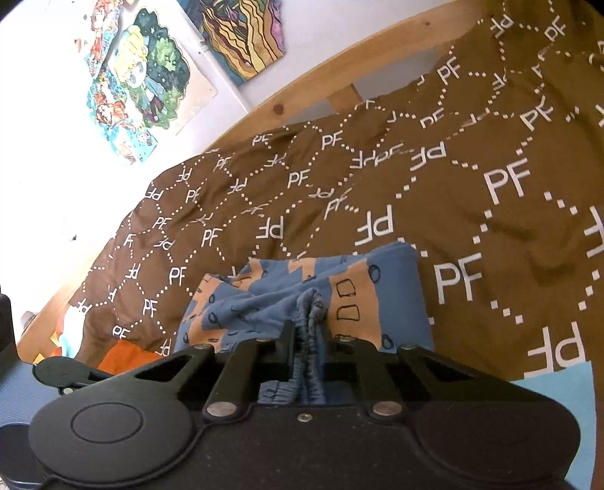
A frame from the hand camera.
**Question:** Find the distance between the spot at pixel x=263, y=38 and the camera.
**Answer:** I'd estimate 39.9 centimetres.

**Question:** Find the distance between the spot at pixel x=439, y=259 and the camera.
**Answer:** I'd estimate 15.7 centimetres.

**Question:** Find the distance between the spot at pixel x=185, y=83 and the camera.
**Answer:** I'd estimate 50.6 centimetres.

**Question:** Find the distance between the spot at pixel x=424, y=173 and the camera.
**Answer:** I'd estimate 18.8 centimetres.

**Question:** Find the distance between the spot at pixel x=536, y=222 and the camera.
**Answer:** I'd estimate 11.3 centimetres.

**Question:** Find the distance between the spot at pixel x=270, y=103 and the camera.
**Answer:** I'd estimate 42.8 centimetres.

